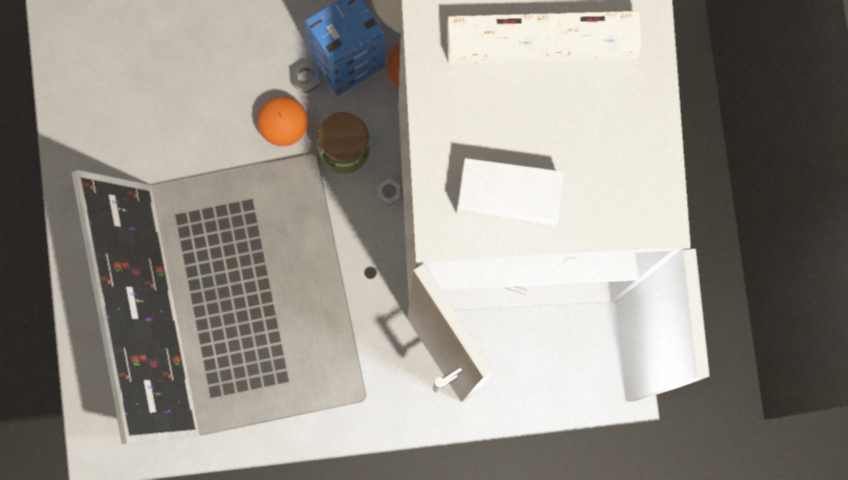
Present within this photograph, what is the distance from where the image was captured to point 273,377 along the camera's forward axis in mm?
2516

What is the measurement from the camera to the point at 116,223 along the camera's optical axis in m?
2.415

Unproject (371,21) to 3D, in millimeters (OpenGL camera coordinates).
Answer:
(-69, 289, -2397)

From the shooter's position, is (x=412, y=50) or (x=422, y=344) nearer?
(x=412, y=50)

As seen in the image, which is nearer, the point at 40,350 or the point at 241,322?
the point at 241,322

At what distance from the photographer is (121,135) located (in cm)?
257.1

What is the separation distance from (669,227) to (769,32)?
93.2 centimetres

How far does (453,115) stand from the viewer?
1.985m

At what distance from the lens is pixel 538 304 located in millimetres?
2534

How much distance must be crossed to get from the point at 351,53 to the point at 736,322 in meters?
1.102

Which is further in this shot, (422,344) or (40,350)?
(40,350)

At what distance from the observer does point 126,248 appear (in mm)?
2426

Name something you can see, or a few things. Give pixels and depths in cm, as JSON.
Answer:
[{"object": "nut", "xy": [394, 186], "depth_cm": 255.2}]

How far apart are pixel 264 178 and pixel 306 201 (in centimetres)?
6.8

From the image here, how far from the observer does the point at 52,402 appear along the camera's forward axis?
124.01 inches

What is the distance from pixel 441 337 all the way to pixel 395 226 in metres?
0.427

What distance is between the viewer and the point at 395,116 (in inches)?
101.69

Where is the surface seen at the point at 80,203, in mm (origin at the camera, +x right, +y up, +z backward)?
(-443, 47, -2336)
